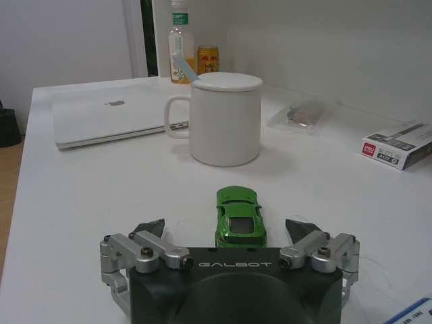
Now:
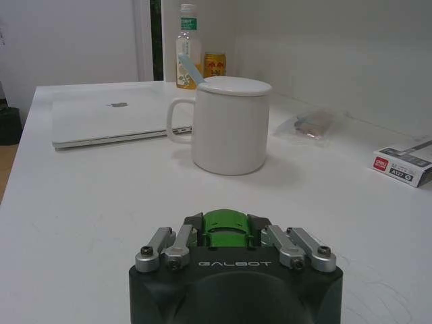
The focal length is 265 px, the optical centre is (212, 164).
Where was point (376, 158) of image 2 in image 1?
[365, 144]
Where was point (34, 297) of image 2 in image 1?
[56, 283]
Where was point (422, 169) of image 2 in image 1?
[407, 152]
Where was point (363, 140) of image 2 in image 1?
[354, 127]
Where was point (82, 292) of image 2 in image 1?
[98, 278]
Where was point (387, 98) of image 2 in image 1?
[376, 85]
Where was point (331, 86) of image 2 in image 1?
[322, 75]
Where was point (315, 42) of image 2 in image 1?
[305, 32]
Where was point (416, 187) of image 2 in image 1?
[402, 170]
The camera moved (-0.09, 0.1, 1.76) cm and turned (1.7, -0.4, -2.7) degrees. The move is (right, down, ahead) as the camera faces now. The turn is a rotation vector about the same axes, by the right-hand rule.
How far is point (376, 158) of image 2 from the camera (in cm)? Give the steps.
Same point in image 1: (365, 144)
Lens distortion: small
Corrected for the turn = (365, 144) rotated by (-1.7, 0.4, 2.7) degrees = (368, 159)
Parallax in x = 368 - 376 = -8 px, too small to triangulate
Estimated depth ≈ 32.4 cm
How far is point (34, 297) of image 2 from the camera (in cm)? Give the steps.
Same point in image 1: (56, 283)
Lens distortion: small
Corrected for the turn = (56, 283) rotated by (-1.7, 0.4, 2.7) degrees = (51, 284)
Parallax in x = 51 - 34 = 17 px
Pixels from centre = 51 - 212 = -161 px
Depth = (focal length · move right - pixels from centre · move ahead) / parallax = (265 · (-0.09) - (-161) · 1.76) / 17 = (-23.85 - (-283.36)) / 17 = 259.51 / 17 = 15.3 cm
